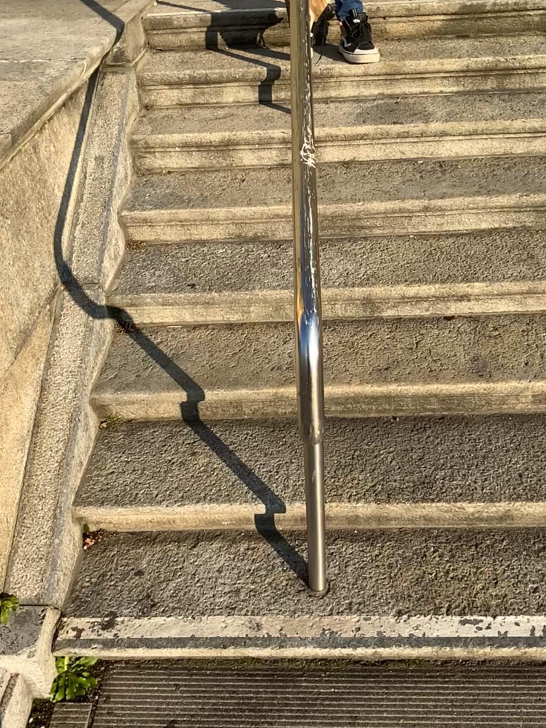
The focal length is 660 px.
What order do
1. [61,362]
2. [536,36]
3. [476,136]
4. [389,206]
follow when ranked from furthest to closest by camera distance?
[536,36]
[476,136]
[389,206]
[61,362]

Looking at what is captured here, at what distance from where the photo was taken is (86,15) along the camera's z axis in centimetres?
245

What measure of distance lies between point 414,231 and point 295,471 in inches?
36.3

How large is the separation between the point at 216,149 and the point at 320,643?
5.53 feet

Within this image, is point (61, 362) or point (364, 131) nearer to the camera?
point (61, 362)

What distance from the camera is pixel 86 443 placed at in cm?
184

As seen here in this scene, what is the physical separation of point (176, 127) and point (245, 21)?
0.67m

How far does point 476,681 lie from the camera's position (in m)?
1.57

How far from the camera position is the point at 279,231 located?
223 centimetres

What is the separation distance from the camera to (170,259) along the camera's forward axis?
2.15 meters

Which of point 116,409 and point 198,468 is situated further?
point 116,409

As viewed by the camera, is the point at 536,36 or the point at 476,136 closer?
the point at 476,136

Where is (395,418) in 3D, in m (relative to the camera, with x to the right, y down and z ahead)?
(0.35, 0.16, 1.93)

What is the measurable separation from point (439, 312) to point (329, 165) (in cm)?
68

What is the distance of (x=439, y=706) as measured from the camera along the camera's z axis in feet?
5.00

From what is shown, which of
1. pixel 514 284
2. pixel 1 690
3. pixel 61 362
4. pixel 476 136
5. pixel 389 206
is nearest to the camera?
pixel 1 690

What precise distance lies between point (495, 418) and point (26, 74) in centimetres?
162

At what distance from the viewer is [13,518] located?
1619 mm

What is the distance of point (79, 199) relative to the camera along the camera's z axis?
6.73 ft

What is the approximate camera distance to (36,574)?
5.30 ft

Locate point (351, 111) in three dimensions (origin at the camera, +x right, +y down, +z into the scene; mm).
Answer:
(291, -931, 2426)

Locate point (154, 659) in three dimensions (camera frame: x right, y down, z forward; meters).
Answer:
(-0.29, 0.72, 1.65)

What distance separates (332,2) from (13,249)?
1545 mm
